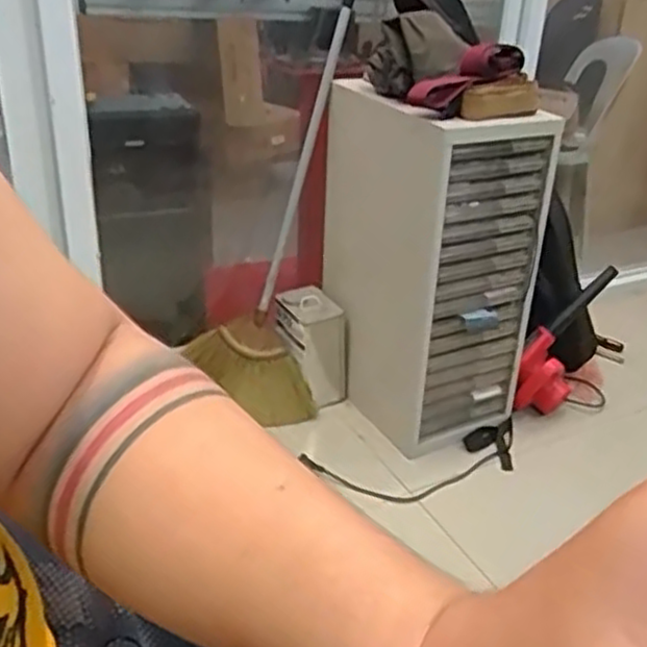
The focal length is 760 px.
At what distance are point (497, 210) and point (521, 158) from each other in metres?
0.10

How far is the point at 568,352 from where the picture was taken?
1782 mm

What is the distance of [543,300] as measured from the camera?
5.455ft

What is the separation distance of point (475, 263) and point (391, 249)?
0.613 ft

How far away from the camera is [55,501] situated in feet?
1.09

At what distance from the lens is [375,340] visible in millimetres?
1662

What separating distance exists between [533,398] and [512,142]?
0.65m

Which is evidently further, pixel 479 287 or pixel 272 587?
pixel 479 287

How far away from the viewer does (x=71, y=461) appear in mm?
330

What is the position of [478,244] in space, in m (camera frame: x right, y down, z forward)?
(0.301, -0.154, 1.444)

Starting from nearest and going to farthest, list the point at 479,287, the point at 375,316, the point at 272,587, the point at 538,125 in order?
the point at 272,587 < the point at 538,125 < the point at 479,287 < the point at 375,316

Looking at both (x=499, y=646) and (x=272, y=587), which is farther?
(x=272, y=587)

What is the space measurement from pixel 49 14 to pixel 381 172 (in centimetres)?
64.8

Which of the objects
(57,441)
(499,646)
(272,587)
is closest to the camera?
(499,646)

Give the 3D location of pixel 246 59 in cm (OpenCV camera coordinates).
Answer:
(-27.7, -96.7, 281.8)

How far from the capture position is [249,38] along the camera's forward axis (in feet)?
9.11

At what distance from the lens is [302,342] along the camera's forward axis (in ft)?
5.57

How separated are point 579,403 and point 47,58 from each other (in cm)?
135.7

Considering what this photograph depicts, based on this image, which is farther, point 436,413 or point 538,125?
point 436,413

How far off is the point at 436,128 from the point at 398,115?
11.4 centimetres

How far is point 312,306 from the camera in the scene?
169.2 centimetres

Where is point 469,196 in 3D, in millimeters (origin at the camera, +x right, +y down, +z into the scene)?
(271, -236, 1386)

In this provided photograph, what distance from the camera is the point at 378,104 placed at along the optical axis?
4.815ft
